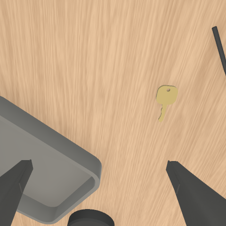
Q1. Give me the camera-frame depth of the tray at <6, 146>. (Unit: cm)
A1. 26.3 cm.

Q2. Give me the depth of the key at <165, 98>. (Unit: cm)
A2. 21.7 cm.

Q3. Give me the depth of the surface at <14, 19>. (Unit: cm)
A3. 18.3 cm.

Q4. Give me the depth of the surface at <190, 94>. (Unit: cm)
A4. 21.7 cm.

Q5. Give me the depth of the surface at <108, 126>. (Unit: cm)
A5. 24.2 cm.

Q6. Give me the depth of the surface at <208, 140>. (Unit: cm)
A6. 24.8 cm.

